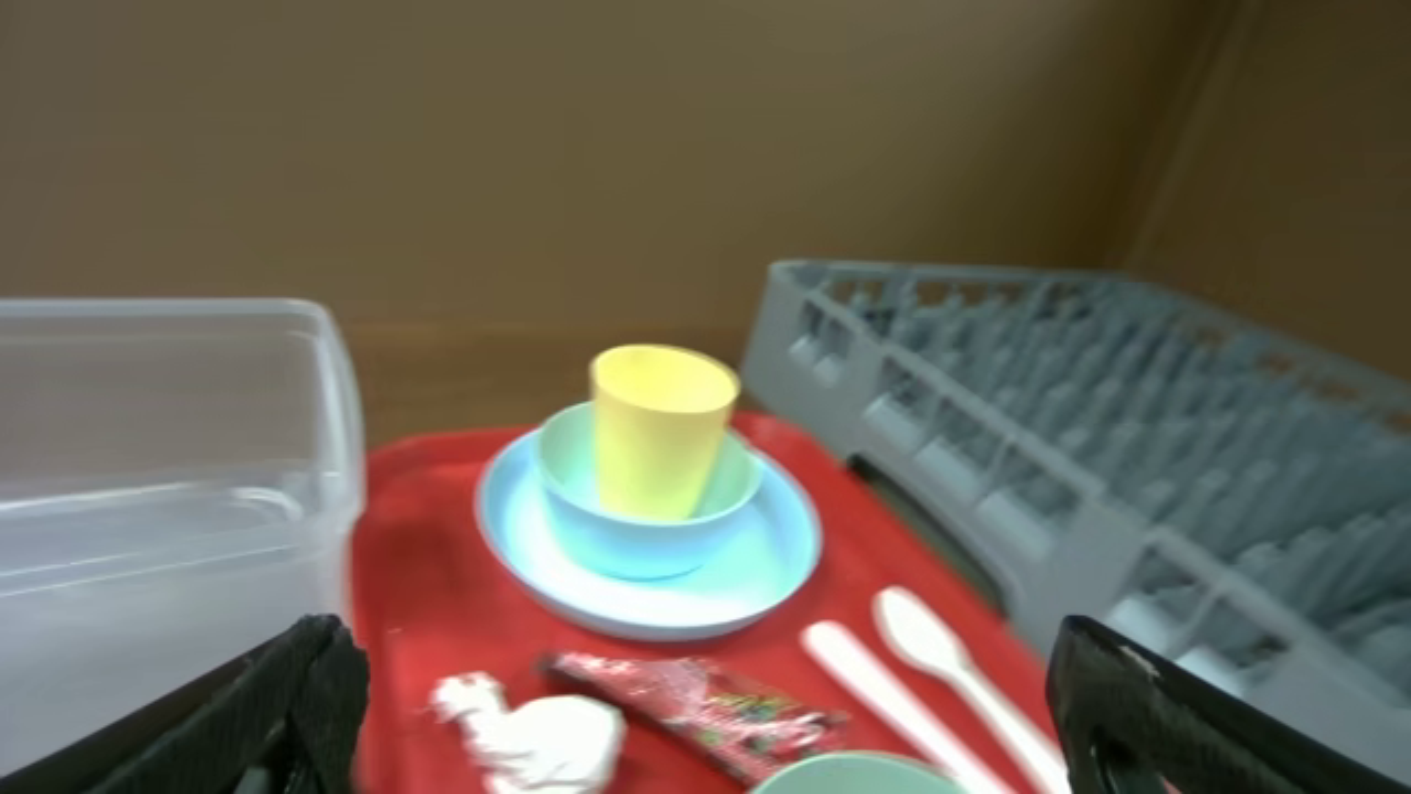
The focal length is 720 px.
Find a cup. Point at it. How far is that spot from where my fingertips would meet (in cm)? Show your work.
Where the fingertips would meet: at (698, 652), depth ≈ 9.5 cm
Cup: at (664, 387), depth ≈ 38.5 cm
Forward = object depth - fingertip depth = 38.5 - 9.5 = 29.0 cm
Right of the fingertips ≈ -2.1 cm
Down from the fingertips ≈ -4.0 cm
Straight-line distance = √(forward² + right² + down²) = √(29.0² + (-2.1)² + (-4.0)²) = 29.3 cm
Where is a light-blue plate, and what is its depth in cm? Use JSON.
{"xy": [708, 603], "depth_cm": 35.6}
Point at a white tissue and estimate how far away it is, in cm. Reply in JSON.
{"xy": [545, 746], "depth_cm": 24.8}
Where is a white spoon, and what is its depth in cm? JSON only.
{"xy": [922, 640], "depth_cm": 35.6}
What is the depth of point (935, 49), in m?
0.676
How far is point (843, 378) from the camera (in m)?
0.493
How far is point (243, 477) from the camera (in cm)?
37.0
